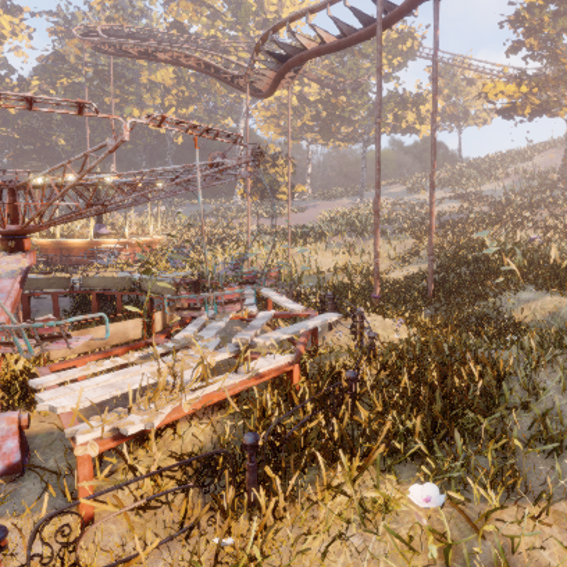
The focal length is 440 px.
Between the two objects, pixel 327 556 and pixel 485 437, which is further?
pixel 485 437

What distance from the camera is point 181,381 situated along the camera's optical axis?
5.31 m

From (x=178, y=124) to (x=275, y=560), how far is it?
5.18m

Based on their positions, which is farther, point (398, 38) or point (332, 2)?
point (398, 38)

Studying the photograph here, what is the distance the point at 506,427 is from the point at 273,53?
16.0 metres

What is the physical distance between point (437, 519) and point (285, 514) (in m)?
1.32

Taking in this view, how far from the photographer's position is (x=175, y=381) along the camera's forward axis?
18.1 feet

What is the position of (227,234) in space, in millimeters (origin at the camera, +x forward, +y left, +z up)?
(35714, 4508, 4150)

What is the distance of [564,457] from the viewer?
4512mm

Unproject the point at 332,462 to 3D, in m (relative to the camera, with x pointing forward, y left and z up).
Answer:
(4.87, -0.53, -1.86)

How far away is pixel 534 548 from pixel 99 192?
98.4 feet

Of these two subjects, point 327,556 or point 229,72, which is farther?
point 229,72

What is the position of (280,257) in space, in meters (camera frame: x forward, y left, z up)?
(22.34, 0.16, 1.40)

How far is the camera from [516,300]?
11461 mm

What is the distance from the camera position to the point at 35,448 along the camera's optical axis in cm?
553

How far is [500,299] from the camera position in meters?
11.3

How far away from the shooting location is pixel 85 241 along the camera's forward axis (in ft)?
83.8

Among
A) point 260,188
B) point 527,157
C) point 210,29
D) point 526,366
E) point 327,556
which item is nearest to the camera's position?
point 327,556

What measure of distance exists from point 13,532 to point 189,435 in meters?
1.93

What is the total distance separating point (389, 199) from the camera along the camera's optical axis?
5078 cm

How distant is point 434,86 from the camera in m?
12.9

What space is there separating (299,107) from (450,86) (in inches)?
826

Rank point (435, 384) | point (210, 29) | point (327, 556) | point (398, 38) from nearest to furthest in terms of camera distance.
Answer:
point (327, 556) < point (435, 384) < point (398, 38) < point (210, 29)
